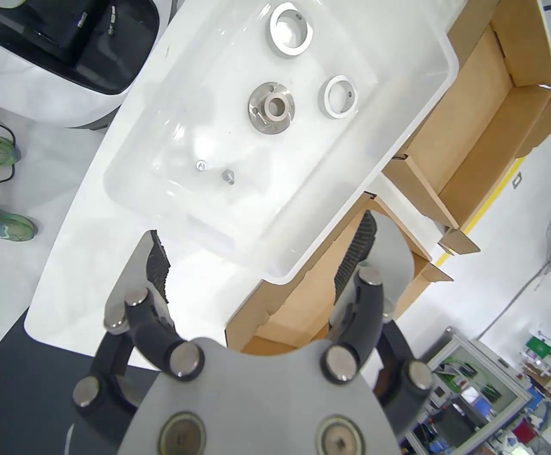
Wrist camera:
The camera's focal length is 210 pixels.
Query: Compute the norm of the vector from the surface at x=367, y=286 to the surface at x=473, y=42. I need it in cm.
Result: About 36.3 cm
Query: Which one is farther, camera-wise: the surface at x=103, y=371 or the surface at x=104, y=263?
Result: The surface at x=104, y=263
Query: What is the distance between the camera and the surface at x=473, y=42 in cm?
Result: About 22.2 cm
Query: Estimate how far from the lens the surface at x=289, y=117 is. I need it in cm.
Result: About 24.6 cm
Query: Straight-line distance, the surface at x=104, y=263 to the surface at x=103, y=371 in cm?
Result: About 25.4 cm
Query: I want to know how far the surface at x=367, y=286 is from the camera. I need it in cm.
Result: About 7.8 cm
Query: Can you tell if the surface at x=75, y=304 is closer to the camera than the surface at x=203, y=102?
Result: Nope
